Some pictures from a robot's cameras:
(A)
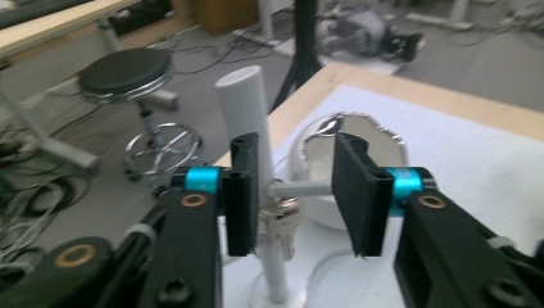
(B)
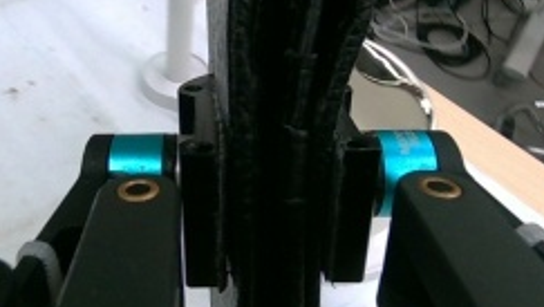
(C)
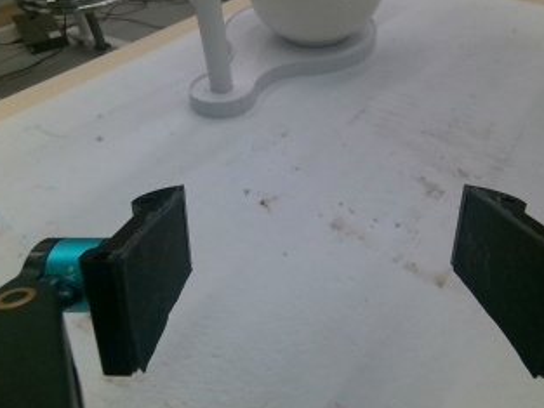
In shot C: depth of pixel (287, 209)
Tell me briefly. It's roughly 0.8 feet from the lens.
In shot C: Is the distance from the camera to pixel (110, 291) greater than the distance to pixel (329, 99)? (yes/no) No
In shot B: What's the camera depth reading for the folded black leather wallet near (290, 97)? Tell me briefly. I'd say 0.3 feet.
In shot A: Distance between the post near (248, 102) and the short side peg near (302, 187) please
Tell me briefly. About 0.2 feet apart.
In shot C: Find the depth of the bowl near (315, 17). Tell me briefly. Roughly 1.1 feet.
